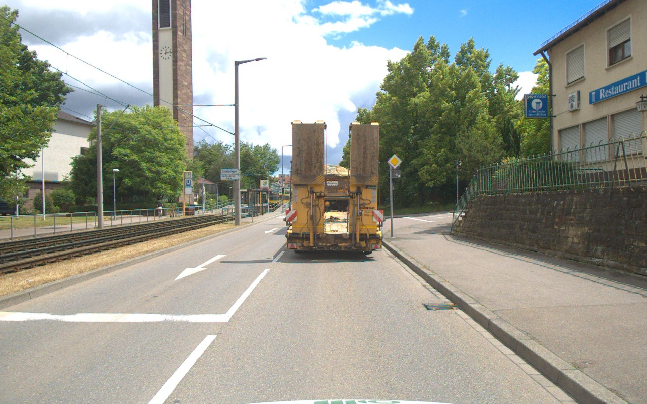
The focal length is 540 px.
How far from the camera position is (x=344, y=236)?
554 inches

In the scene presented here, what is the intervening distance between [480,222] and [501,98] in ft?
91.8

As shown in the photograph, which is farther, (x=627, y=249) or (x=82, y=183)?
(x=82, y=183)

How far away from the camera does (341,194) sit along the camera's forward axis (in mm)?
25024

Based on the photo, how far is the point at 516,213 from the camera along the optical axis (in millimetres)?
15196

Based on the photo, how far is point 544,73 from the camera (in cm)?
2643

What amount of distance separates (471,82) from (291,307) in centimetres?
3865

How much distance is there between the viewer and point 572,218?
1200 centimetres

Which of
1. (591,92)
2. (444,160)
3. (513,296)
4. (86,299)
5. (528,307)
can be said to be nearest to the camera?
(528,307)

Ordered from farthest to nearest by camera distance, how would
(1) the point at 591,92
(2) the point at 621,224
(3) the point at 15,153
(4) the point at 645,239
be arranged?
1. (3) the point at 15,153
2. (1) the point at 591,92
3. (2) the point at 621,224
4. (4) the point at 645,239

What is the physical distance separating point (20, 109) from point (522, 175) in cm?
2760

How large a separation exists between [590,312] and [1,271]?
12117mm

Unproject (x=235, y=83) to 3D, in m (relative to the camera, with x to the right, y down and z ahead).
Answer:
(-5.71, -6.73, 33.20)

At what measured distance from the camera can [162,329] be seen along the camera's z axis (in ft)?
21.4

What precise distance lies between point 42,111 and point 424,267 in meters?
22.4

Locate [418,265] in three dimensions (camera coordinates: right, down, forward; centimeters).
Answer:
(203, 144, 1229)

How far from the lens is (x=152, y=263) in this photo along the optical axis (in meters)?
13.4

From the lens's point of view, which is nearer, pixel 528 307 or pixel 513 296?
pixel 528 307

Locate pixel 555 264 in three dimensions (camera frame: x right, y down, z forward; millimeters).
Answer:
(4612, 1273, 11057)

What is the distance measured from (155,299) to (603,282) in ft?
23.6

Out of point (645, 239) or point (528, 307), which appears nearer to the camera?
point (528, 307)

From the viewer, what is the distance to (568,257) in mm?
11967

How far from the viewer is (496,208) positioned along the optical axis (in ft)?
55.7
